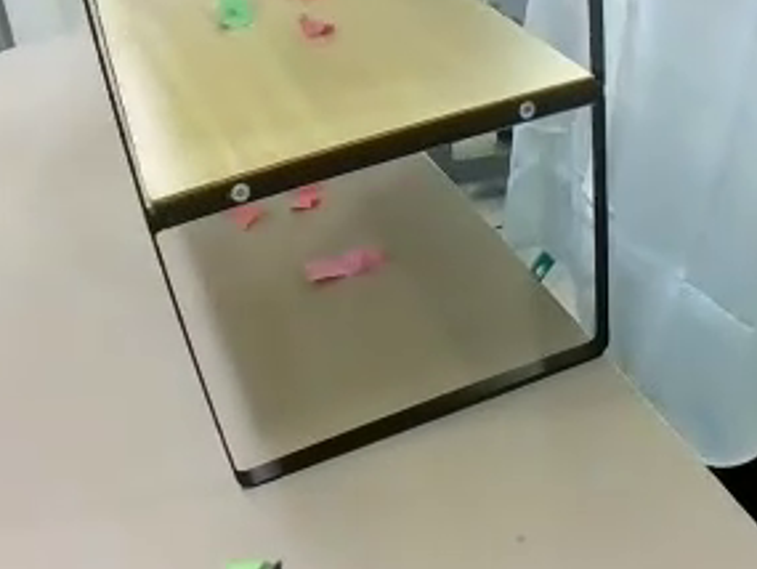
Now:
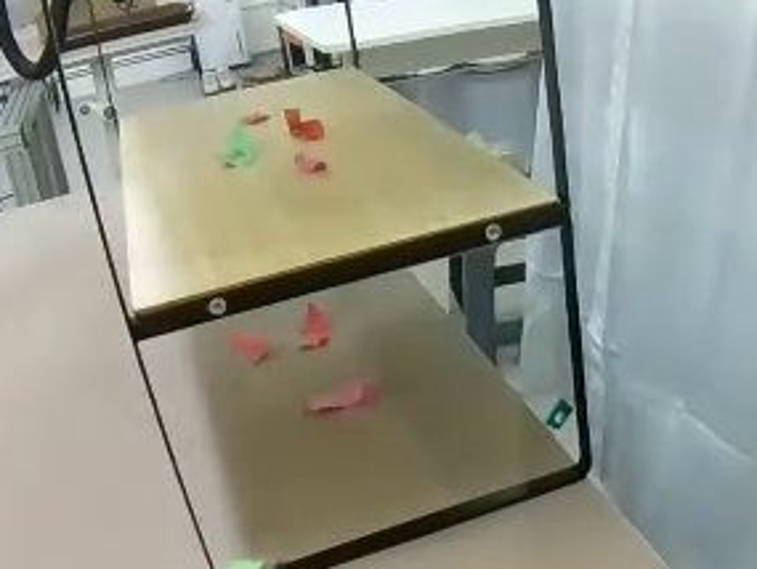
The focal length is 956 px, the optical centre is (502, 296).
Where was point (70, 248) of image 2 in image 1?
[37, 109]
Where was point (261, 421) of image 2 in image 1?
[257, 293]
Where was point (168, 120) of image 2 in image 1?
out of view
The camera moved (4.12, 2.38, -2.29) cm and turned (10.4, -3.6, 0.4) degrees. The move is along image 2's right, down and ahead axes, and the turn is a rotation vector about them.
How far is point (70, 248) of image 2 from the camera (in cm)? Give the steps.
Match in image 1: (37, 109)
Lens distortion: too large to triangulate
Depth by eye ≈ 93.0 cm
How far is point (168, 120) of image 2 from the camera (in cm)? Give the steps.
Match in image 1: out of view, so can't triangulate
Depth by eye ≈ 69.3 cm
